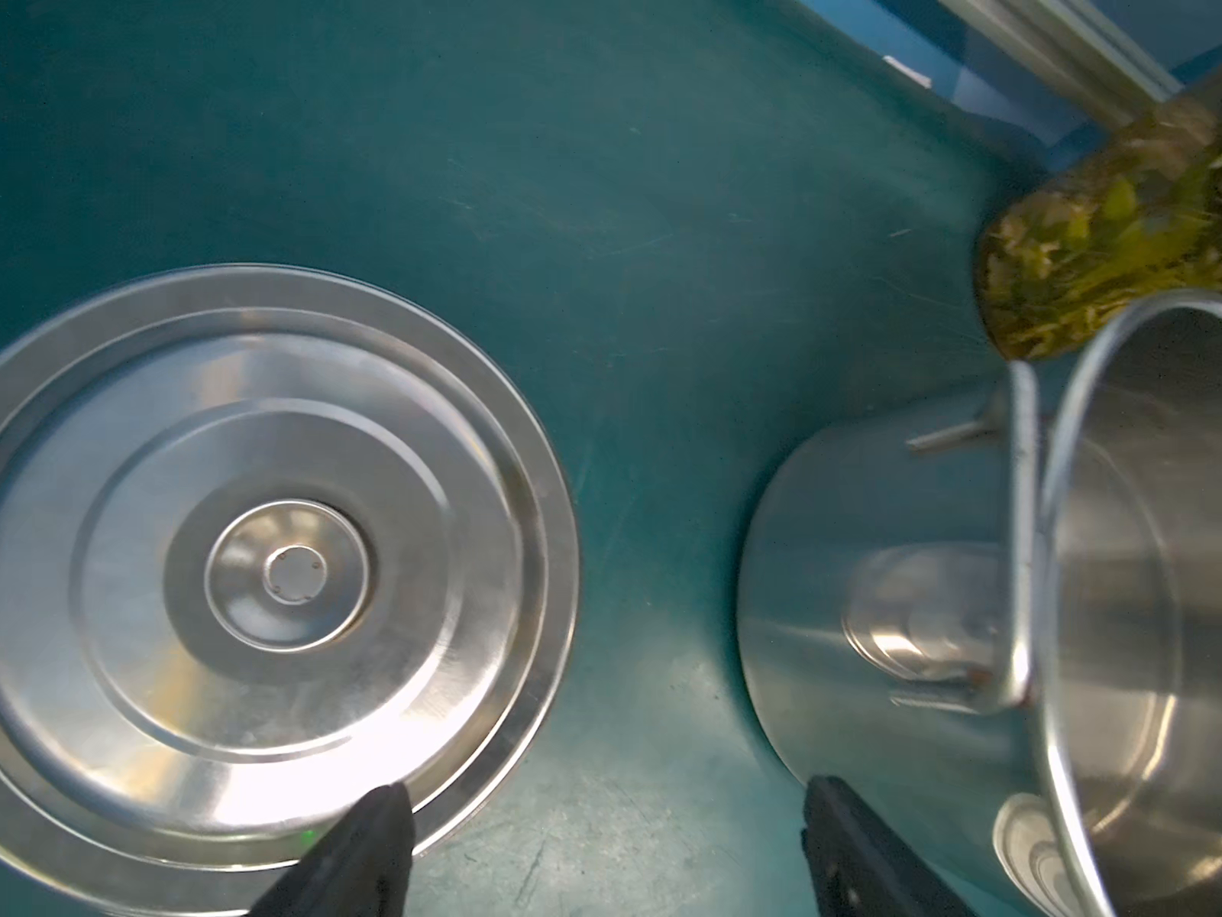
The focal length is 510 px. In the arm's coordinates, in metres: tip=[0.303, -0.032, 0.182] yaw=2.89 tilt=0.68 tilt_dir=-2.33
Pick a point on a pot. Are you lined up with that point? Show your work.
Pot: pixel (1043, 625)
Spot straight below the gripper: (487, 631)
Offset right in the picture ≈ 0.135 m
Offset up in the picture ≈ 0.017 m
Picture right, in the arm's axes = (cos(yaw), sin(yaw)) = (cos(2.89), sin(2.89)) = (-0.969, 0.249)
Picture up, in the arm's axes = (-sin(yaw), cos(yaw)) = (-0.249, -0.969)
Move = offset right × picture right + offset up × picture up = 0.135 × (-0.969, 0.249) + 0.017 × (-0.249, -0.969) = (-0.135, 0.017) m
Goal = tip + move = (0.303, -0.032) + (-0.135, 0.017) = (0.168, -0.015) m
Length of the move = √((-0.135)² + 0.017²) = 0.136 m
Lined up (within 0.02 m)? 0.136 ≥ 0.02, so no
